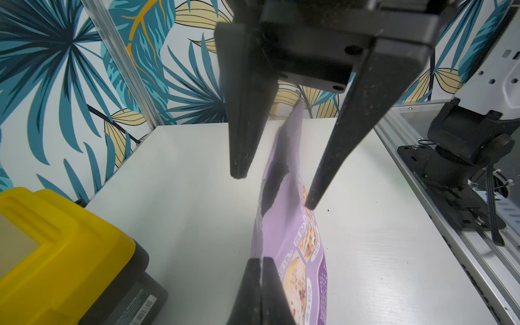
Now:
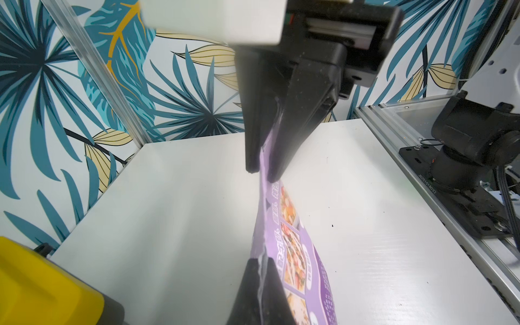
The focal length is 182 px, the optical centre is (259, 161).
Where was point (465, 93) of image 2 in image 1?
[458, 100]
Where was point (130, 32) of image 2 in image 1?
[150, 17]
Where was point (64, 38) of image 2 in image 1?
[90, 19]
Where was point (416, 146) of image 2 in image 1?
[414, 145]
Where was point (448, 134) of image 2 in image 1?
[443, 137]
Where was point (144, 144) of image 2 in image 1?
[156, 126]
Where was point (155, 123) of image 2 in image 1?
[168, 106]
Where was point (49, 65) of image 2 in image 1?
[76, 44]
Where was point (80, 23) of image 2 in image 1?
[104, 6]
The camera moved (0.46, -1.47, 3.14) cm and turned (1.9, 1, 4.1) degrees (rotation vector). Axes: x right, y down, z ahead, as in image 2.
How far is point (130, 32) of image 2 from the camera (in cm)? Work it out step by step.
Same point in image 1: (150, 17)
Lens distortion: small, but non-square pixels can throw off triangulation
Depth ~ 46.8 cm
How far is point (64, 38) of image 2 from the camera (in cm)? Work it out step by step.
Same point in image 1: (90, 19)
Lens distortion: small, but non-square pixels can throw off triangulation
Depth ~ 45.0 cm
